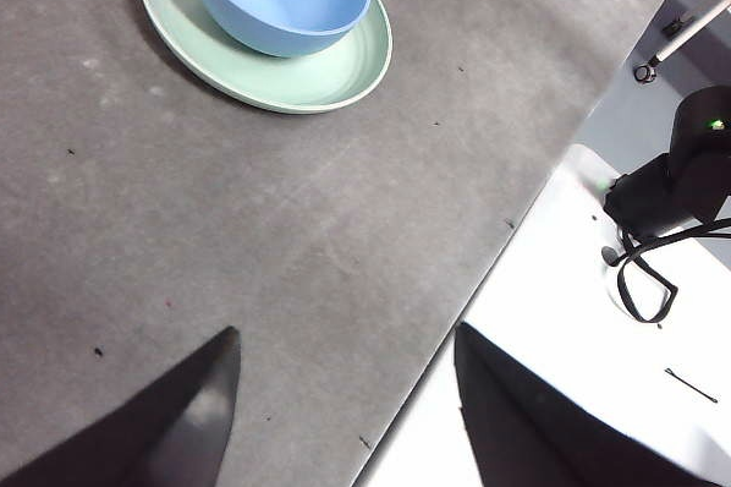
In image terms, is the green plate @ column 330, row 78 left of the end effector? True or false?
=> true
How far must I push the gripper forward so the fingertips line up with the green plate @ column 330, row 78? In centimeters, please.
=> 35.3 centimeters
